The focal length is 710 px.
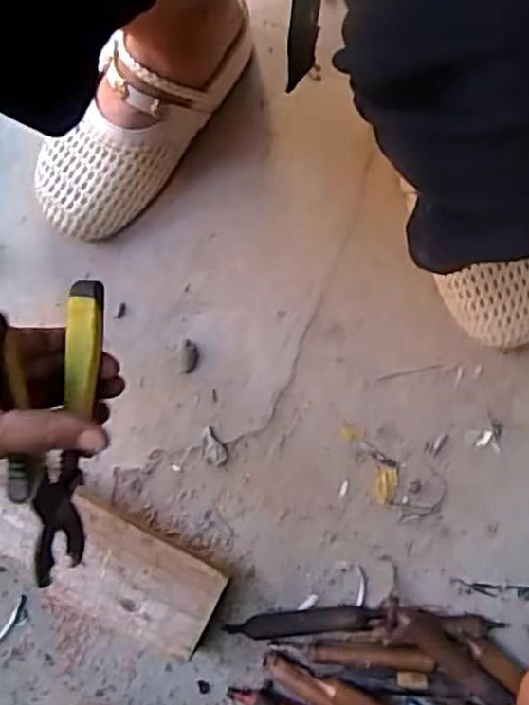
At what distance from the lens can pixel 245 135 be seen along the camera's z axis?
64.9 centimetres

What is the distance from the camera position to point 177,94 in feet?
1.94

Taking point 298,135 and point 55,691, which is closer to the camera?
point 55,691

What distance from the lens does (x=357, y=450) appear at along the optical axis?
58.6 cm

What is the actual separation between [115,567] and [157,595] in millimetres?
38

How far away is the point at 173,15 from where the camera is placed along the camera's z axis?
0.56 metres

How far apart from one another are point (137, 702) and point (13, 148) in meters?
0.49

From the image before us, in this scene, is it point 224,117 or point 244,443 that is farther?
point 224,117

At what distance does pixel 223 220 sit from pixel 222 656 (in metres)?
0.36

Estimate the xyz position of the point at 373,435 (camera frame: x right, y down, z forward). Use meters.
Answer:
(0.091, 0.069, 0.587)

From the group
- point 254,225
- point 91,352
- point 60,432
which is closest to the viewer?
point 60,432

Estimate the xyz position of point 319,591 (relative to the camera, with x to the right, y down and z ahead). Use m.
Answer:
(0.045, 0.192, 0.566)

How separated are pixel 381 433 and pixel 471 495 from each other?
0.09 meters

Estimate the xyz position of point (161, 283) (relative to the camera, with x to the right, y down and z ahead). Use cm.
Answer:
(-8.6, -5.8, 61.7)

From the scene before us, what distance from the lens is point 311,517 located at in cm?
57.9

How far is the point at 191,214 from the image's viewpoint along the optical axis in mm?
637

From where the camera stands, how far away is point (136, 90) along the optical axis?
574 mm

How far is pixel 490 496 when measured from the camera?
574mm

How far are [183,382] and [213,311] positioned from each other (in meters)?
0.07

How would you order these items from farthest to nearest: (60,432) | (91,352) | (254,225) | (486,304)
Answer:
1. (254,225)
2. (486,304)
3. (91,352)
4. (60,432)

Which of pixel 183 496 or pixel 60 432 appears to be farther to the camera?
pixel 183 496

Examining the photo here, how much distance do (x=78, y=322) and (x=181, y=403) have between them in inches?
7.22

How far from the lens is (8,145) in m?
0.67
